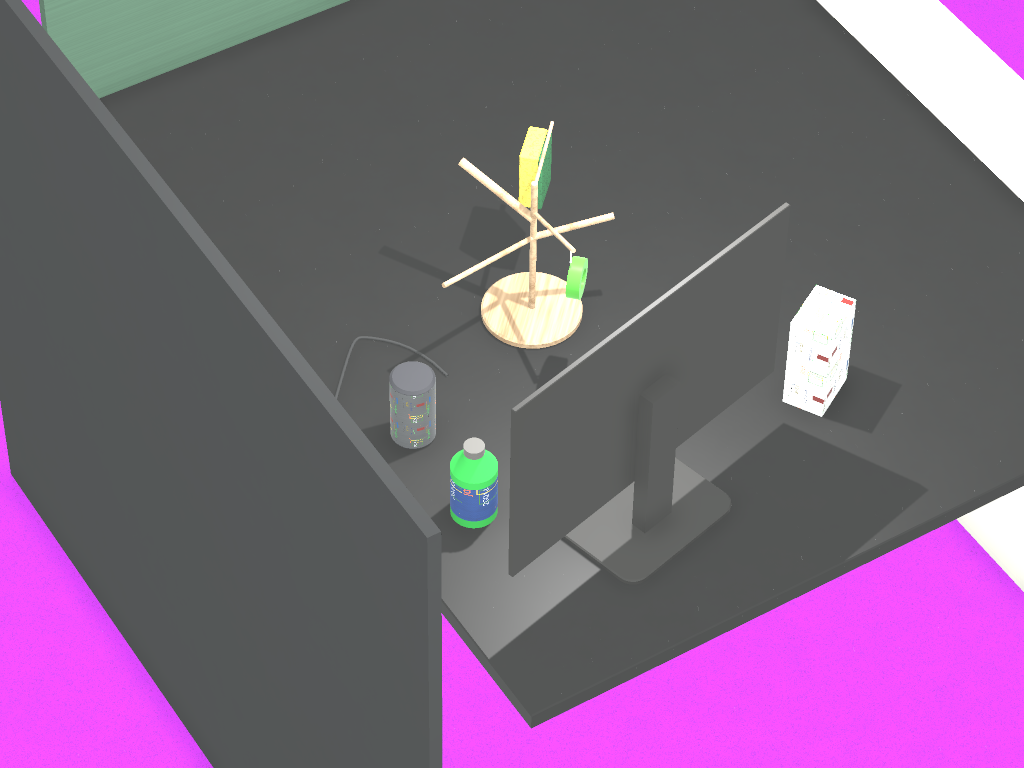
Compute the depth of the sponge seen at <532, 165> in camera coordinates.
approximately 4.94 m
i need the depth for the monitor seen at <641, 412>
approximately 4.62 m
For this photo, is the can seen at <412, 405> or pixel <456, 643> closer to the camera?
the can seen at <412, 405>
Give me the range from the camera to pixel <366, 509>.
approximately 4.31 m
